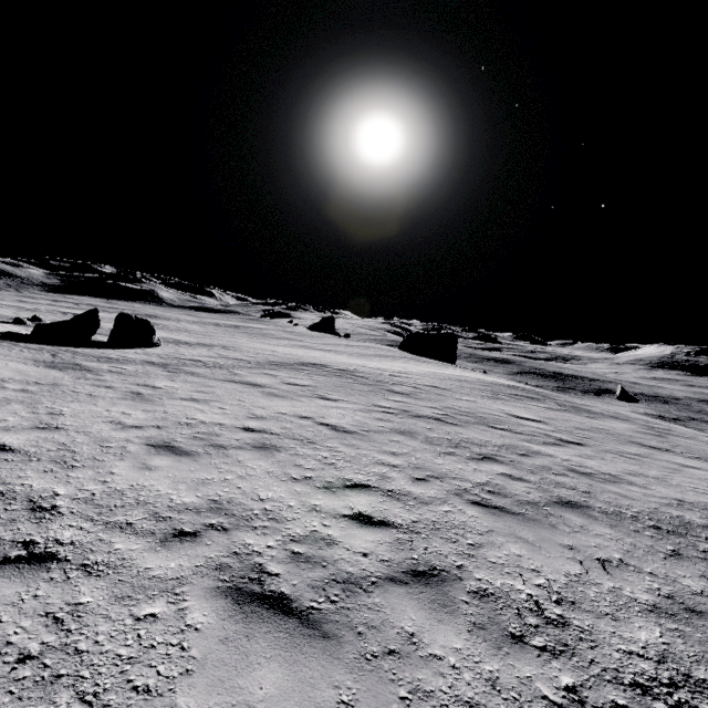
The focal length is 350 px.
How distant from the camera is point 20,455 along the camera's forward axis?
5.38m

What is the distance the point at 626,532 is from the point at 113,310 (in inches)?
3375

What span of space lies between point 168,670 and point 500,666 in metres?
2.62

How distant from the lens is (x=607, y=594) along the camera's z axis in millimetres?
4156

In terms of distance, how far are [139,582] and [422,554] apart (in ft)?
9.89

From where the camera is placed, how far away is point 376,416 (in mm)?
10984

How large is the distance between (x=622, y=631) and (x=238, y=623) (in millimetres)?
3810

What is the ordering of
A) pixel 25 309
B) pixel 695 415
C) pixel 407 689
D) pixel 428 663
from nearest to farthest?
pixel 407 689 → pixel 428 663 → pixel 25 309 → pixel 695 415

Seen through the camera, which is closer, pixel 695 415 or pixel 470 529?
pixel 470 529

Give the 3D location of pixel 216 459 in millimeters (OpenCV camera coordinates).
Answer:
(-2421, 1857, 6223)

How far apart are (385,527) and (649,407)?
9991cm

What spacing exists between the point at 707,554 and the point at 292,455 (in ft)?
22.9

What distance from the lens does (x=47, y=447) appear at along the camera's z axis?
5762mm

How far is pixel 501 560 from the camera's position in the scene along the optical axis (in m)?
4.47

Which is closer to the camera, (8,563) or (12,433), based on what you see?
(8,563)

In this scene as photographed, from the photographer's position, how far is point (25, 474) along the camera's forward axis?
4.88 meters

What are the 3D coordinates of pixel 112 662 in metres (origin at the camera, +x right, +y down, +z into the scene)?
(-1.74, 2.21, 2.54)

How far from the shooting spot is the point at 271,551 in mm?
3982

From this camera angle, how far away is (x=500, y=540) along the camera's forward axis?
4926 millimetres

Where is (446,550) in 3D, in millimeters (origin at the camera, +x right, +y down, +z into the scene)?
(1169, 2485, 4480)

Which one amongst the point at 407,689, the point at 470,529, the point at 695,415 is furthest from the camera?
the point at 695,415

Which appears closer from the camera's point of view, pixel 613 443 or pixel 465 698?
pixel 465 698

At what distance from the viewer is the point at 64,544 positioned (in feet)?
11.9
